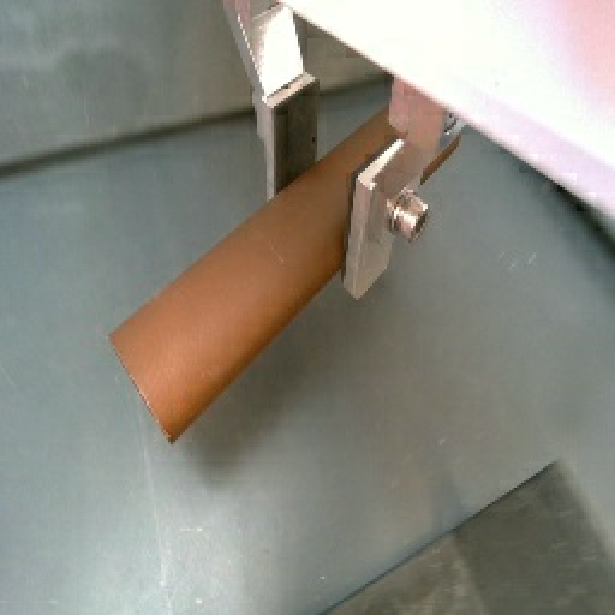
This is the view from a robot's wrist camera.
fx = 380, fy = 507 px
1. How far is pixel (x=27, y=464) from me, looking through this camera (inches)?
5.7 inches.
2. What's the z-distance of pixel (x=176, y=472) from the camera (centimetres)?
14.7 centimetres.
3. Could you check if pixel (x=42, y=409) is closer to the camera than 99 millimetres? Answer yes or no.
No.
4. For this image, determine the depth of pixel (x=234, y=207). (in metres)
0.209 metres.
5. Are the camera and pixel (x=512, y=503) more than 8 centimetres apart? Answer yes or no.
Yes.
